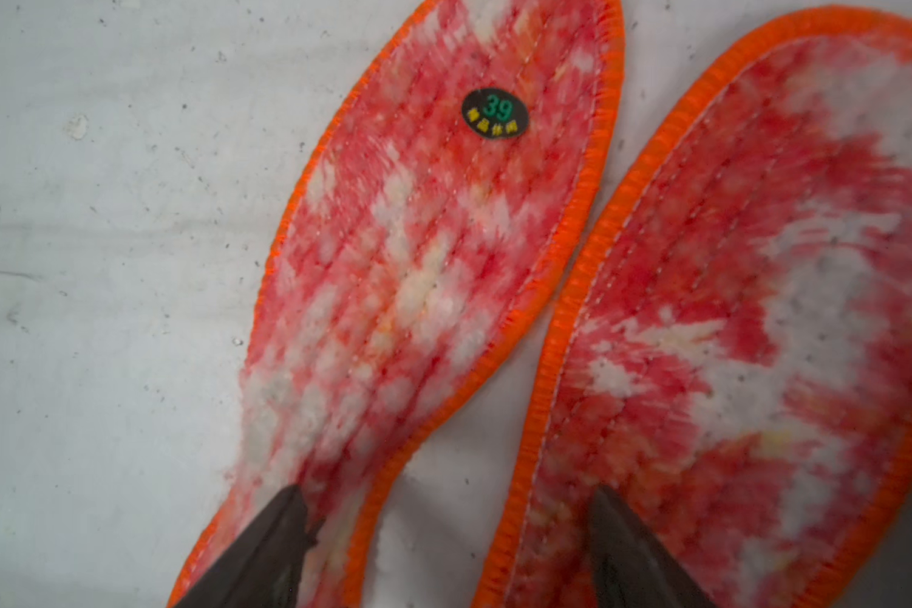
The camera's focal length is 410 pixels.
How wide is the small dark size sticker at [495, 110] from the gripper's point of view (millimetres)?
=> roughly 17 millimetres
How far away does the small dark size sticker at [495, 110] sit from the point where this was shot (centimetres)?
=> roughly 10.7 centimetres
